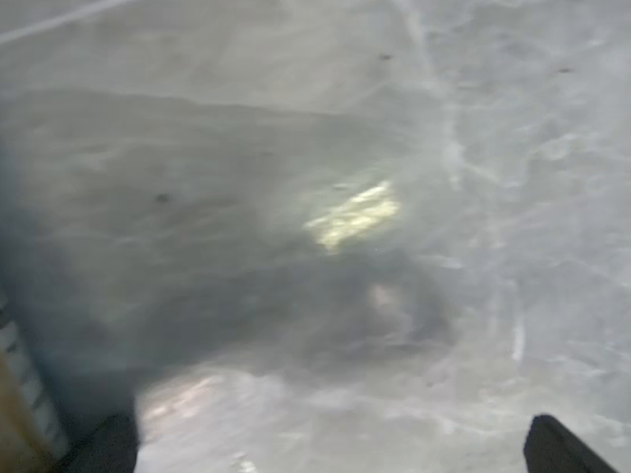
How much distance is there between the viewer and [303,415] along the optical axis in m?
0.11

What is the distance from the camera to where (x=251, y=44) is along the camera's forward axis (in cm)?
8.6

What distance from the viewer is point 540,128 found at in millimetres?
106

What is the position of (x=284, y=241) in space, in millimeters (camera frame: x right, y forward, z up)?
(-7, 99, -1)

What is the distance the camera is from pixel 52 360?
0.10 m

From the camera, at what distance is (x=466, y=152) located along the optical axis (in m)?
0.10

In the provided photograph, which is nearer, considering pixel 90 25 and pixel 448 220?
pixel 90 25

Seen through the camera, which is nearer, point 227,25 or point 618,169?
point 227,25

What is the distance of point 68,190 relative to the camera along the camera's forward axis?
0.09 meters

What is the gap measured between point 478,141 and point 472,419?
0.08 metres

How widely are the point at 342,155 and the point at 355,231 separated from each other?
0.02 meters

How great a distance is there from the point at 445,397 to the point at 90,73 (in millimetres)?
124

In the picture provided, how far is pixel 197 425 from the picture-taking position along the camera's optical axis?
0.11 m

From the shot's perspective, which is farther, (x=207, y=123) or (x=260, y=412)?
(x=260, y=412)

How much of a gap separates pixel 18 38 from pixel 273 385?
0.09m

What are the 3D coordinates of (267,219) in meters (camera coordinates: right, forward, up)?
(-0.012, 0.097, 0.004)

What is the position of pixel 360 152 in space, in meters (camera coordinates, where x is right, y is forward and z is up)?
(0.012, 0.097, 0.020)

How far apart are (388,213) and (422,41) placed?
42mm

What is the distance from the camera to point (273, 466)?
0.12 metres

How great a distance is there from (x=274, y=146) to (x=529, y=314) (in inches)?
3.68

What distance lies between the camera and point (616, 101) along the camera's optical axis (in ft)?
0.36
